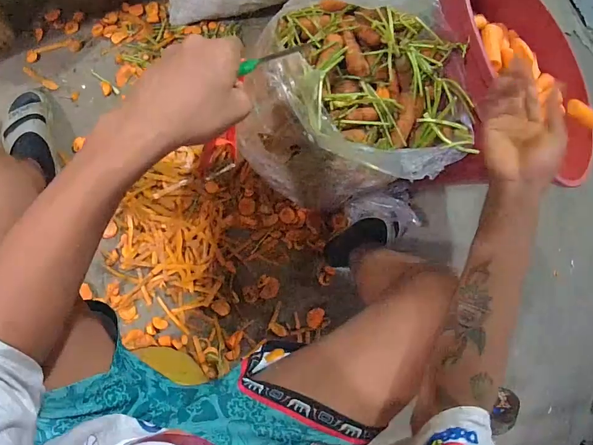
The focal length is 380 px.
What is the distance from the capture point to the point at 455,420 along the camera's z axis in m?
0.310

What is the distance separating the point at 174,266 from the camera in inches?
31.04

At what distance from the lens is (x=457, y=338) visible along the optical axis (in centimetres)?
34.8

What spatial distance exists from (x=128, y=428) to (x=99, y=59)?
0.794 m

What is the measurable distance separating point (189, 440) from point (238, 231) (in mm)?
609

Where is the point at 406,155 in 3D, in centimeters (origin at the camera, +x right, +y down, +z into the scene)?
(15.7, -9.7, 51.9)

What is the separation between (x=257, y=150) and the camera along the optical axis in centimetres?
66.9

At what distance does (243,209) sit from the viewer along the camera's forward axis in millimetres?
851

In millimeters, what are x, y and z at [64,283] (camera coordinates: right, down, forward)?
(-168, 41, 237)

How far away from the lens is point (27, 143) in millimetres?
615

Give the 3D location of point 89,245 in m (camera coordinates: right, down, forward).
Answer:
(-0.148, 0.013, 0.245)

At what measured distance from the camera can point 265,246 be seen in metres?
0.863

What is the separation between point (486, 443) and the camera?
0.282 meters

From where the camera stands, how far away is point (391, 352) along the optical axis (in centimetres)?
41.4
